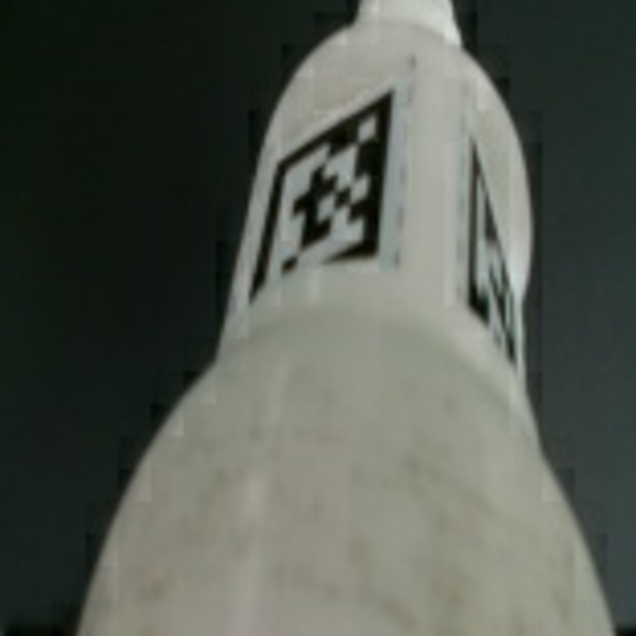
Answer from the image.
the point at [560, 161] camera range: 19.9 centimeters
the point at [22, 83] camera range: 16.4 centimeters
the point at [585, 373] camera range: 19.1 centimeters
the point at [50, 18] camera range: 16.9 centimeters
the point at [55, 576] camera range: 15.1 centimeters
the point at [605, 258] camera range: 19.8 centimeters
